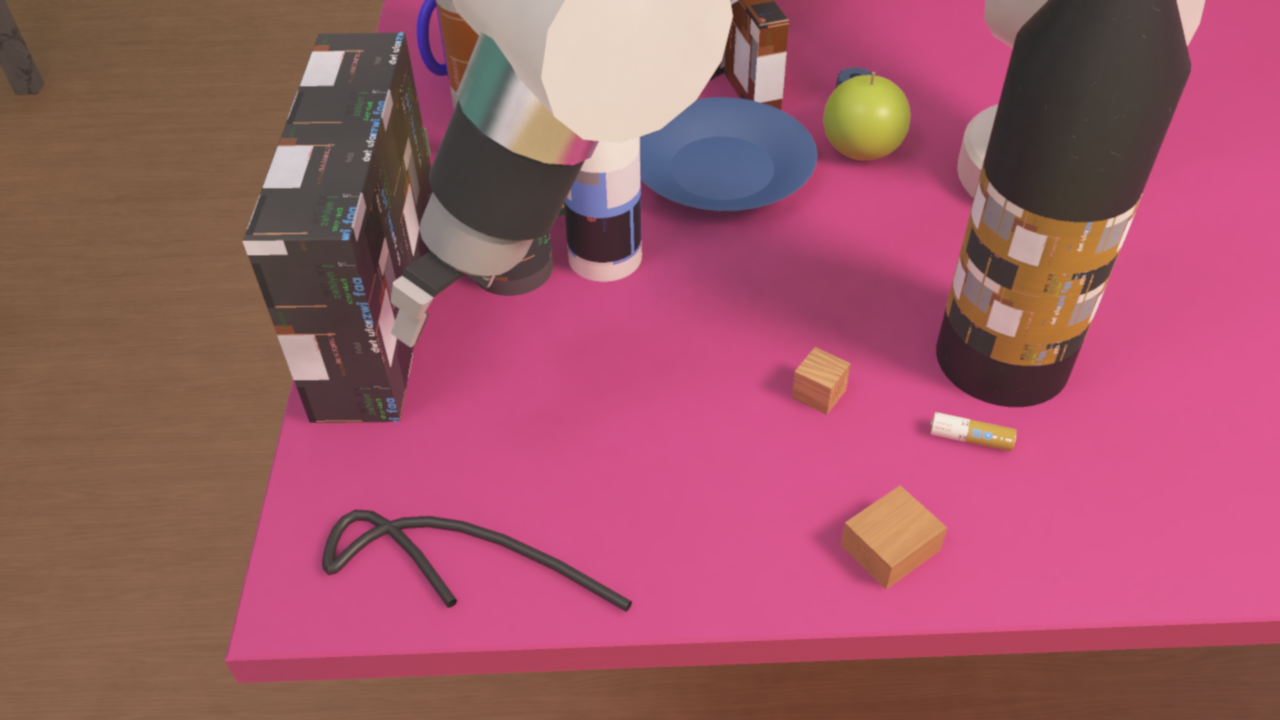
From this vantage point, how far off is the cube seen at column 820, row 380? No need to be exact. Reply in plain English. About 70 centimeters.
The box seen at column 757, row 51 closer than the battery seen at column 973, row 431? nope
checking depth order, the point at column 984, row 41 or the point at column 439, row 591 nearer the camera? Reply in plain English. The point at column 439, row 591 is closest.
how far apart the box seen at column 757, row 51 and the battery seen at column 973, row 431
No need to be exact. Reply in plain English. Roughly 37 centimeters.
